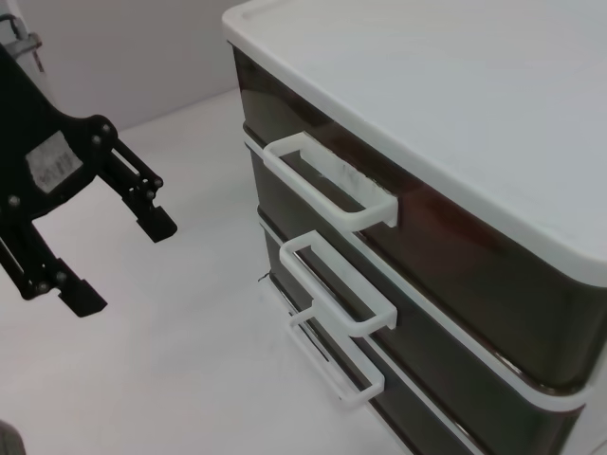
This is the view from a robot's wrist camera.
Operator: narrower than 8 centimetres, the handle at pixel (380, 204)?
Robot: yep
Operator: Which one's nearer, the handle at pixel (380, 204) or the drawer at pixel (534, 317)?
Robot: The drawer, I think.
